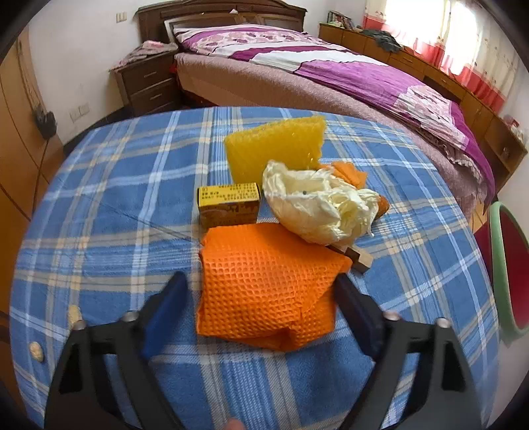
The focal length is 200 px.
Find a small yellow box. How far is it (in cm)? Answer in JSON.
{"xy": [229, 203], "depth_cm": 12.8}
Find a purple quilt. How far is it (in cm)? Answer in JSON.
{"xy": [347, 76], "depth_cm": 59.3}
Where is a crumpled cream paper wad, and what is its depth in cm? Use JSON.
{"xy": [317, 205], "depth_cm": 9.3}
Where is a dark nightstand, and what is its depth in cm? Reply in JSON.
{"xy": [149, 83], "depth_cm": 103.3}
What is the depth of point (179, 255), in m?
0.132
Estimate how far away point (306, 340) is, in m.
0.086
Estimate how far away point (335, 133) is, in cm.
23.6
